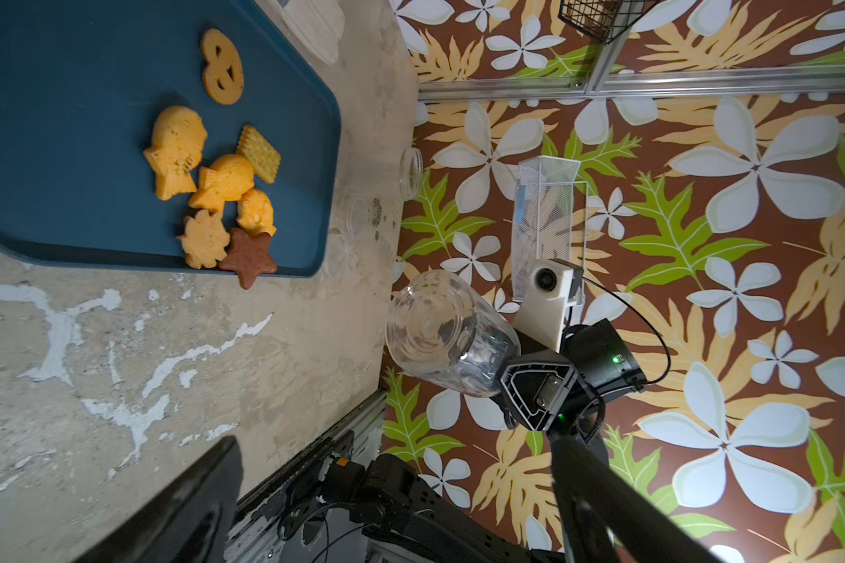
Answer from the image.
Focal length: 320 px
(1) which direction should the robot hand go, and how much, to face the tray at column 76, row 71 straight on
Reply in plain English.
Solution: To center the tray on the tool axis, the gripper moves 181mm left and 106mm up.
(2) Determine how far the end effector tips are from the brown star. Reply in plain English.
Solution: The brown star is located 242mm from the end effector's fingertips.
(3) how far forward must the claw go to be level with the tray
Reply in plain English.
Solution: To be level with the tray, the gripper must still advance 145mm.
